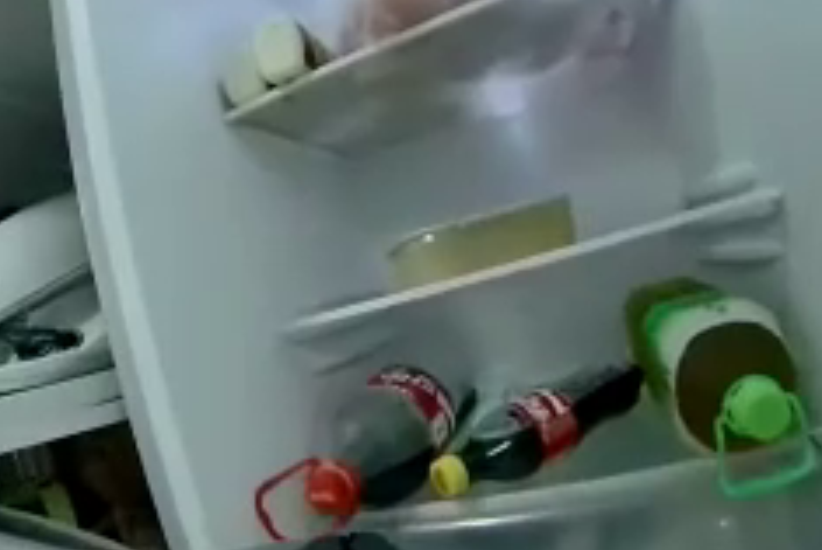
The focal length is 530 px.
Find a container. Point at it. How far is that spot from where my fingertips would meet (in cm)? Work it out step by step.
Where the fingertips would meet: at (329, 531), depth ~ 10.7 cm
Container: at (480, 239), depth ~ 41.5 cm
Forward = object depth - fingertip depth = 41.5 - 10.7 = 30.8 cm
Right of the fingertips ~ 10.2 cm
Down from the fingertips ~ -8.8 cm
Total distance = sqrt(forward**2 + right**2 + down**2) = sqrt(30.8**2 + 10.2**2 + (-8.8)**2) = 33.6 cm
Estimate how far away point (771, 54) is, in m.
0.259
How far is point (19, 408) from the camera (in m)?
0.339
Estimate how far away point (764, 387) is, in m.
0.265
